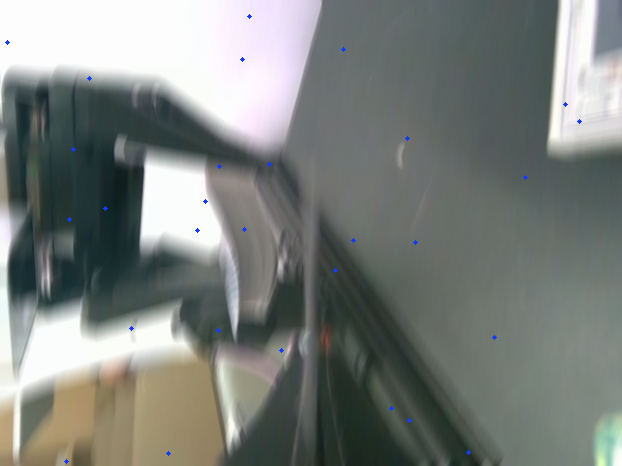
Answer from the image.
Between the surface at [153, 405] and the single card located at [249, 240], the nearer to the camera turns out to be the single card located at [249, 240].
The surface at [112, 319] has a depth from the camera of 16.9 cm.
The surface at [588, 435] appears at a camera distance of 18.3 cm.
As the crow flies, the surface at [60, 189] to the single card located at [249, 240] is 7.6 cm.
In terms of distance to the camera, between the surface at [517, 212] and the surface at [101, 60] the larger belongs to the surface at [101, 60].
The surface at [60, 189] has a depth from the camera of 14.7 cm.
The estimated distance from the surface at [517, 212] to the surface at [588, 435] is 11.8 cm.
